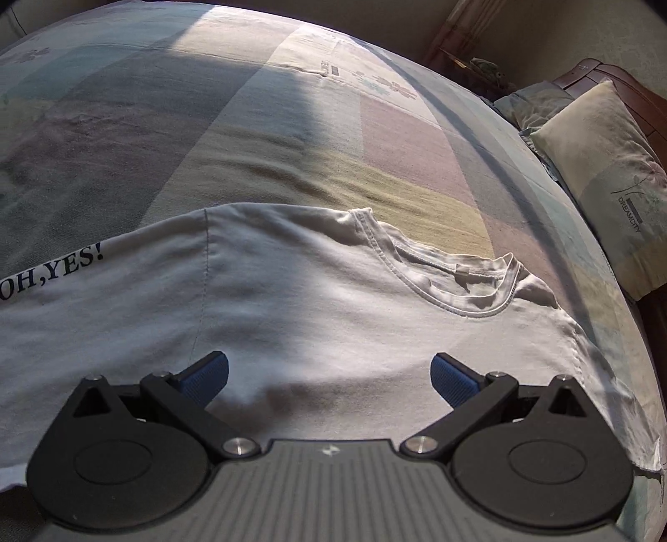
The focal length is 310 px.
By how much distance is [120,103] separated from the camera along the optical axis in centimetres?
26.1

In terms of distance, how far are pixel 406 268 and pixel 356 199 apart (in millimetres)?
87

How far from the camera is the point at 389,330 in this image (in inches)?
8.89

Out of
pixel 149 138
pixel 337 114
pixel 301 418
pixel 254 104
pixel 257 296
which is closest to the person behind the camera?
pixel 301 418

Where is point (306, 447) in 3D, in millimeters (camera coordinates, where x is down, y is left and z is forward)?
(35, 5, 59)

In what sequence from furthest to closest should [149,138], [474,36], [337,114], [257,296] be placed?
[474,36] > [337,114] > [149,138] > [257,296]

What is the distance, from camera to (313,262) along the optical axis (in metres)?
0.235

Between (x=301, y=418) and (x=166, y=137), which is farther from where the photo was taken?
(x=166, y=137)

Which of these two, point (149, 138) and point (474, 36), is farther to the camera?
point (474, 36)

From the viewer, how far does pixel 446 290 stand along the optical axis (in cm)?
27.3

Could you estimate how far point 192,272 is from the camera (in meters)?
0.189

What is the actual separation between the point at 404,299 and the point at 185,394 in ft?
0.622

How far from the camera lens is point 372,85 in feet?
1.771

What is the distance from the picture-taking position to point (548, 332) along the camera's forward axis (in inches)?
11.67

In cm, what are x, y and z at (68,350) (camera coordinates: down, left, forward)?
(4.0, 15.2, 13.0)

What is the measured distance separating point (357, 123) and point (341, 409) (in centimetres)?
37.1

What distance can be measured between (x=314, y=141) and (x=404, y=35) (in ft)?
6.663

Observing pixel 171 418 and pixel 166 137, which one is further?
pixel 166 137

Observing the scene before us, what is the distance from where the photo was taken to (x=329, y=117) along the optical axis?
0.374m

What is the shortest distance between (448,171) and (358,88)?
0.789 ft

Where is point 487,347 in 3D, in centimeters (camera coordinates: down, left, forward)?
(6.0, -14.3, 25.1)

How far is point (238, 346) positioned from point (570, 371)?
35.9cm

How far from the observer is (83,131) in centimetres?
21.9
